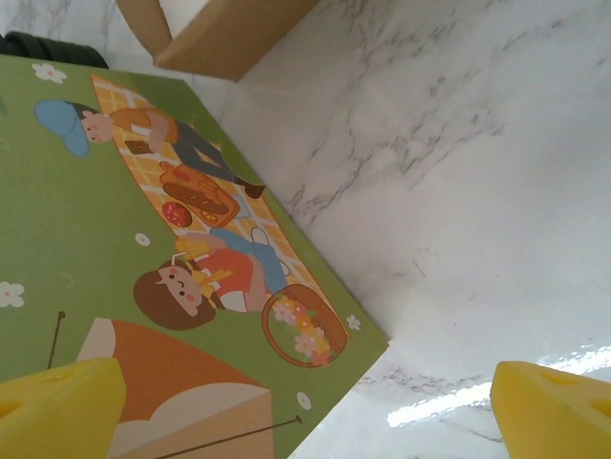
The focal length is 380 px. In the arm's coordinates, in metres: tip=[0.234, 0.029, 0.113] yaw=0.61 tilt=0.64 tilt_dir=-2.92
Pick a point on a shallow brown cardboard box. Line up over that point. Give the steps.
Shallow brown cardboard box: at (230, 35)
Spot straight below the gripper: (433, 273)
Offset right in the image: about -0.091 m
Offset up in the image: about 0.110 m
Image right, in the arm's axes = (cos(yaw), sin(yaw)) = (cos(0.61), sin(0.61)) = (0.820, 0.573)
Image up, in the arm's axes = (-sin(yaw), cos(yaw)) = (-0.573, 0.820)
Move = offset right * image right + offset up * image up = -0.091 * (0.820, 0.573) + 0.110 * (-0.573, 0.820) = (-0.138, 0.038) m
Target = tip + move = (0.234, 0.029) + (-0.138, 0.038) = (0.096, 0.067) m
Distance to move = sqrt((-0.138)^2 + 0.038^2) = 0.143 m
Already lined up (within 0.02 m)? 0.143 >= 0.02, so no
